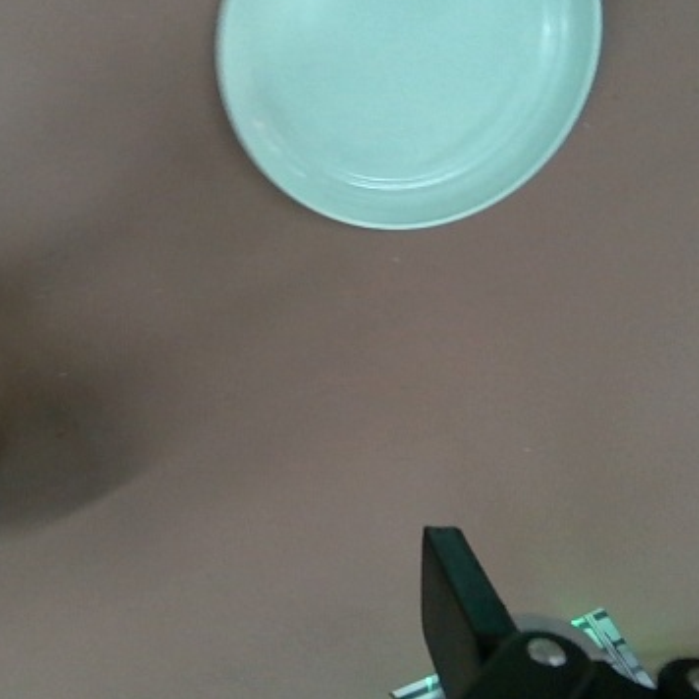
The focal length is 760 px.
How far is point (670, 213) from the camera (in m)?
0.463
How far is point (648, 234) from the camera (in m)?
0.469
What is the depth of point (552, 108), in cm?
42.2
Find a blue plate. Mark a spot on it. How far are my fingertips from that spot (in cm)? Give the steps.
Where the fingertips would meet: at (201, 547), depth ≈ 16.4 cm
Blue plate: at (411, 20), depth ≈ 41.1 cm
Ahead = object depth − fingertip depth = 41.1 − 16.4 = 24.7 cm
Right of the fingertips ≈ 9.8 cm
Down from the fingertips ≈ -19.2 cm
Straight-line distance = √(ahead² + right² + down²) = √(24.7² + 9.8² + (-19.2)²) = 32.8 cm
